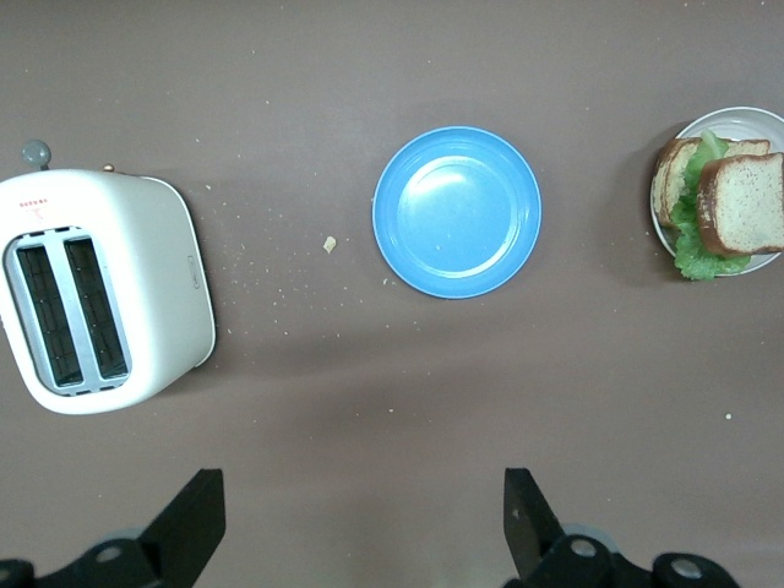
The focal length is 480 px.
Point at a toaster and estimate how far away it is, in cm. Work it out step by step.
Pixel: (107, 309)
Edges: (77, 170), (125, 406)
Size in the image = √((125 - 77)² + (406 - 170)²) = 241 px
Actual size ≈ 21.3 cm
Depth = focal length · actual size / size in the image = 480 · 21.3 / 241 = 42.4 cm
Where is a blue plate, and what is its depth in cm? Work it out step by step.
Pixel: (456, 202)
Edges: (396, 273), (518, 151)
Size in the image = √((518 - 396)² + (273 - 151)²) = 173 px
Actual size ≈ 19.9 cm
Depth = focal length · actual size / size in the image = 480 · 19.9 / 173 = 55.2 cm
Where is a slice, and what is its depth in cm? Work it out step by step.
Pixel: (741, 189)
Edges: (740, 156), (740, 254)
Size in the image = 254 - 156 = 98 px
Actual size ≈ 10.5 cm
Depth = focal length · actual size / size in the image = 480 · 10.5 / 98 = 51.4 cm
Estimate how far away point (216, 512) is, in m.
0.145
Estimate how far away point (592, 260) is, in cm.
59.3
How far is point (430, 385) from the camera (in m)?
0.611
